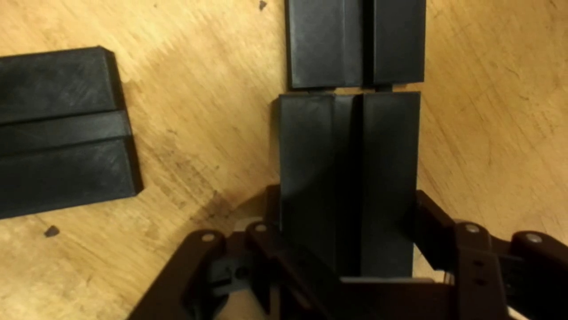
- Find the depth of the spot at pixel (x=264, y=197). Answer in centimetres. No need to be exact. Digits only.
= 17
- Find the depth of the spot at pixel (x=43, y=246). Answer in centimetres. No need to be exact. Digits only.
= 15
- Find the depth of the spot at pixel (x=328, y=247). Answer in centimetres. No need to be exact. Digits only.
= 15
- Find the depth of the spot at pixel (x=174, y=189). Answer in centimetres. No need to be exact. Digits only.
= 16
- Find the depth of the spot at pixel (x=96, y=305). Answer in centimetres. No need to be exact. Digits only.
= 16
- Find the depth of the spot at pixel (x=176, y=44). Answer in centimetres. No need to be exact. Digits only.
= 15
